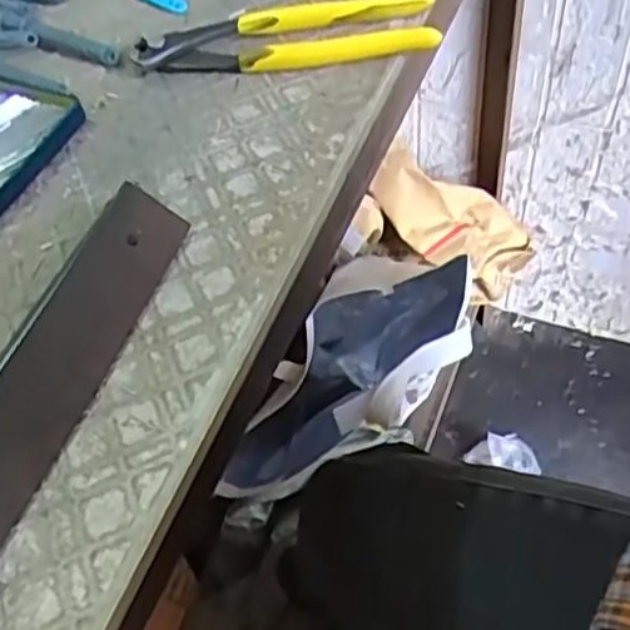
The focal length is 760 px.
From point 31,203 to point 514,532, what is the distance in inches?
12.45

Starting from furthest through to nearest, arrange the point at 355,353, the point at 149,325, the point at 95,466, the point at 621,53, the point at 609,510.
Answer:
the point at 355,353
the point at 621,53
the point at 609,510
the point at 149,325
the point at 95,466

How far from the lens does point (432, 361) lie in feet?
2.161

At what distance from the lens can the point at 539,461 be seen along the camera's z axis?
1057mm

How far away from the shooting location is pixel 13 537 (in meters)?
0.274

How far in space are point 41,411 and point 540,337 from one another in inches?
39.82

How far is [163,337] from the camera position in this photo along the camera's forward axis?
0.317 meters

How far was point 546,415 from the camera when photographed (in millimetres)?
1106

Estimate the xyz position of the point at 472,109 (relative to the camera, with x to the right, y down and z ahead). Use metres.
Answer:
(0.197, -0.256, 0.942)

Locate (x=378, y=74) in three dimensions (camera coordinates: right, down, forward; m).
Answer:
(0.034, -0.127, 0.397)

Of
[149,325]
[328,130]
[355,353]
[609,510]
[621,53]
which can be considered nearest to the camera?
[149,325]

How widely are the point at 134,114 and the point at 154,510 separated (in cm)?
22.4

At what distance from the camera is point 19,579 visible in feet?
0.866

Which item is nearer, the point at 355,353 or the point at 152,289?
the point at 152,289

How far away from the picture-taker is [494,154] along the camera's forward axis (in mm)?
989

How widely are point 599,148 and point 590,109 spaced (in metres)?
0.059

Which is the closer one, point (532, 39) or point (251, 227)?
point (251, 227)

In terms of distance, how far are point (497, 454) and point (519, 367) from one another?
170 mm

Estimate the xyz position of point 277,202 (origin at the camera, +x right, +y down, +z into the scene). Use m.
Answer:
(-0.018, -0.053, 0.355)

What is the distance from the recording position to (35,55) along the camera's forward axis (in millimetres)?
438

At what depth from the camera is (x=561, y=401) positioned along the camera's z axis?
44.00 inches

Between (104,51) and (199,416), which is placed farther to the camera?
(104,51)

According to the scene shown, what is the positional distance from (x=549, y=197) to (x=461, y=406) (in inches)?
12.87
